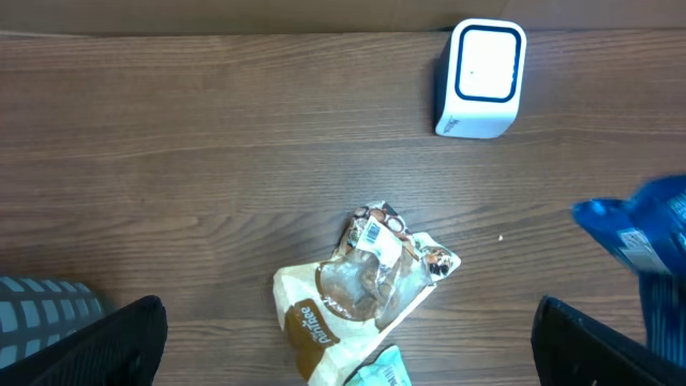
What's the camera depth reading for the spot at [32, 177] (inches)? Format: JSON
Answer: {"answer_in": 17.0}
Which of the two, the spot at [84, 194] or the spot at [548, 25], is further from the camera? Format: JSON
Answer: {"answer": "spot at [548, 25]"}
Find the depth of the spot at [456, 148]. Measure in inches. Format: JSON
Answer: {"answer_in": 18.2}
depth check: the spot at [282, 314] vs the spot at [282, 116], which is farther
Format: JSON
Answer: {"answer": "spot at [282, 116]"}
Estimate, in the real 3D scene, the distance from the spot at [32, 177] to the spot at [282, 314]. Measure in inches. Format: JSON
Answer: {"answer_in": 14.3}
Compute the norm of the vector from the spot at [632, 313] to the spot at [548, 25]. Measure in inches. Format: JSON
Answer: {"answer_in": 15.8}
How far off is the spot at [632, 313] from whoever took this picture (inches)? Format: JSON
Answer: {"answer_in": 16.8}
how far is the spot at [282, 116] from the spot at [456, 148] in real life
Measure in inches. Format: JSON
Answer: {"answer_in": 9.2}
